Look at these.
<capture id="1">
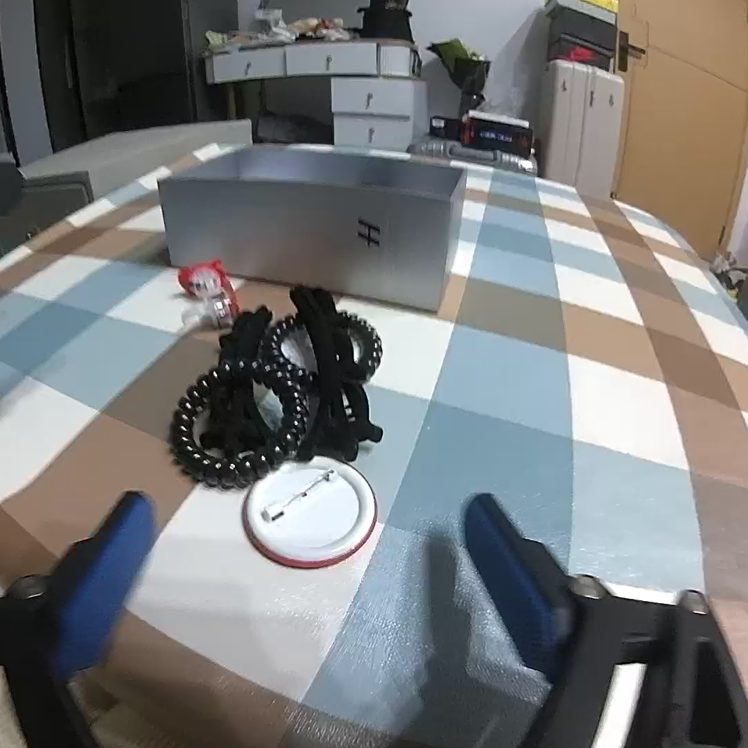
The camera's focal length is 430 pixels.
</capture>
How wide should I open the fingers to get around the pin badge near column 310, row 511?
43 millimetres

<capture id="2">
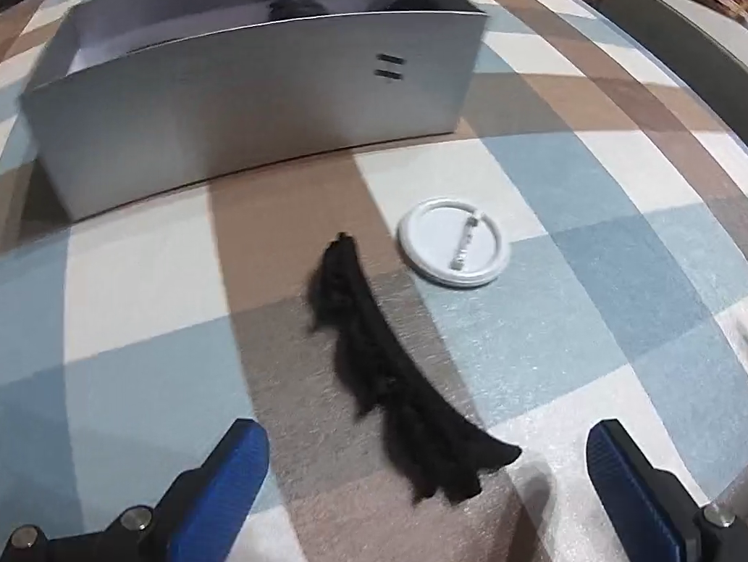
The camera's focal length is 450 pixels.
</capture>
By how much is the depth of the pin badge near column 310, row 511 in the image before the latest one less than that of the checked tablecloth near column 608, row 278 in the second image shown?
41 millimetres

